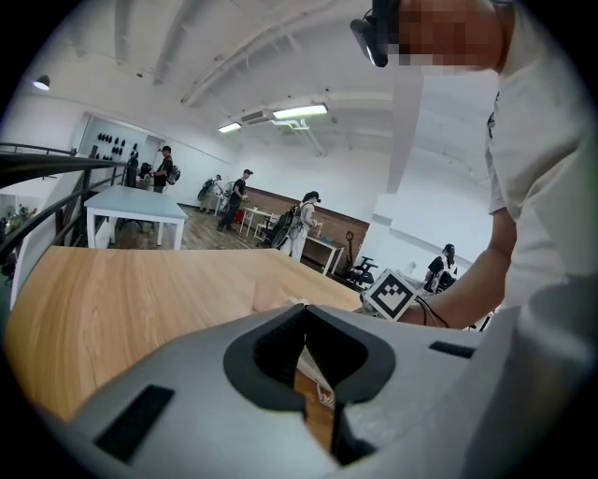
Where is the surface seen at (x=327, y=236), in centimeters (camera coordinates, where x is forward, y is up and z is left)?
(338.9, 0.9, -63.6)

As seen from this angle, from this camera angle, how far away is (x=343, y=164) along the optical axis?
3.195 m

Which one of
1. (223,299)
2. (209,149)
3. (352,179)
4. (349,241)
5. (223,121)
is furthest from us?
(209,149)

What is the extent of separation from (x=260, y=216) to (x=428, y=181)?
4.484m

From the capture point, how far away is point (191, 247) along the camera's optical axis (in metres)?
1.979

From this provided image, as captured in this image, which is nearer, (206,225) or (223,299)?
(223,299)

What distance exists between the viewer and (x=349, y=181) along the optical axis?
10.268 ft

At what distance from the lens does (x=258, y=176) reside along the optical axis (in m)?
4.483

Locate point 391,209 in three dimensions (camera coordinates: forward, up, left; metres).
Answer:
(2.478, 0.541, -1.763)

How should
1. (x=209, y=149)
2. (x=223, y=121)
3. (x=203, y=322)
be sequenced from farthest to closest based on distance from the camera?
(x=209, y=149)
(x=223, y=121)
(x=203, y=322)

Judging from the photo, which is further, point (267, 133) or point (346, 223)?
point (267, 133)

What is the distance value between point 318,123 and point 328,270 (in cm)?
346.2

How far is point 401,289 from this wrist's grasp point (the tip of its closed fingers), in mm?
175

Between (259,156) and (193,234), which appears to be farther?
(259,156)

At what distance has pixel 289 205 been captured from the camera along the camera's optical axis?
3910 mm

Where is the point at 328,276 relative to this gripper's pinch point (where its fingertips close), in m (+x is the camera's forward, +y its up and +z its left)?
(2.921, -0.833, -0.593)

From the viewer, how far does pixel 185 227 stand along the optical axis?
261.1 centimetres

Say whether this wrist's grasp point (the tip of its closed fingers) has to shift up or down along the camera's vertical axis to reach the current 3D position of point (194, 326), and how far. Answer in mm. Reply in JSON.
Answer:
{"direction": "down", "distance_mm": 153}

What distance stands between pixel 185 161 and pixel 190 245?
3864 millimetres

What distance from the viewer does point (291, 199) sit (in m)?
3.884

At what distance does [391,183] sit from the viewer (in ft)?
6.897

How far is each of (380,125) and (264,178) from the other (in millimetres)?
3547

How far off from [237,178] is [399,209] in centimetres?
541.2

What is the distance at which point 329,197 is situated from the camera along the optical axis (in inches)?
132.29

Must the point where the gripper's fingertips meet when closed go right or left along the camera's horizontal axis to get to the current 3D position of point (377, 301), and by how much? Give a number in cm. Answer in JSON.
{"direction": "right", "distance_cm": 11.3}

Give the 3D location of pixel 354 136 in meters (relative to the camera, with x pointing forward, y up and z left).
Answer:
(2.655, 2.251, -1.190)

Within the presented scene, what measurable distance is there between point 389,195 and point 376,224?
646 millimetres
